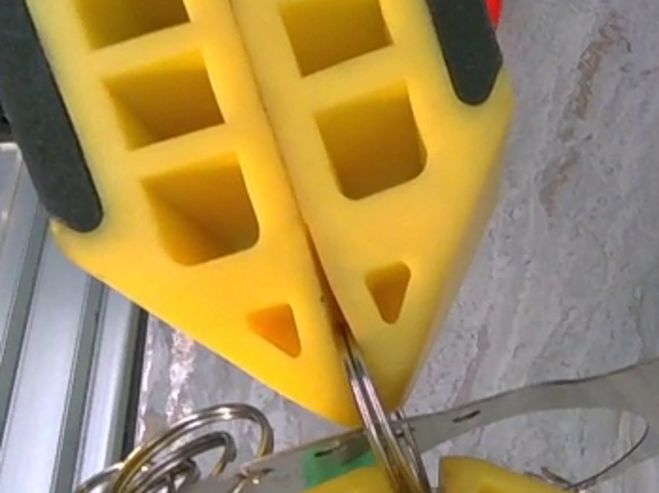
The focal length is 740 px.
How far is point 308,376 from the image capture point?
8.1cm

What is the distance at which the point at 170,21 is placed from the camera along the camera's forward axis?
0.285ft

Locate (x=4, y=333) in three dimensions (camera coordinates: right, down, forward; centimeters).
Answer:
(-12.8, 3.4, 31.0)

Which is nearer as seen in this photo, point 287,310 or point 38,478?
point 287,310

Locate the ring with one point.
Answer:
[374,408]

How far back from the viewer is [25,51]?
0.079 m

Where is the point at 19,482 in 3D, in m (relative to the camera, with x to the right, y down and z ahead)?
(-0.110, 0.084, 0.280)

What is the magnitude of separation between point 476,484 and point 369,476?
0.49 inches

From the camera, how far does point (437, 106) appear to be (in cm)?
7.7

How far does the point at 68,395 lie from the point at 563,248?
203mm

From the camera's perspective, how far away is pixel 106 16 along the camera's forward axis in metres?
0.082

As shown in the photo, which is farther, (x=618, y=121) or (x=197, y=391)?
(x=618, y=121)

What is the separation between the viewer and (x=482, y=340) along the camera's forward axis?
282mm

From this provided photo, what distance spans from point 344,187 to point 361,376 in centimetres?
2.2

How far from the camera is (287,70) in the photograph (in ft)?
0.253

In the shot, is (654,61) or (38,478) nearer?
(38,478)

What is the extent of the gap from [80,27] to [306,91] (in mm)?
24

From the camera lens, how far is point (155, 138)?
0.284 feet
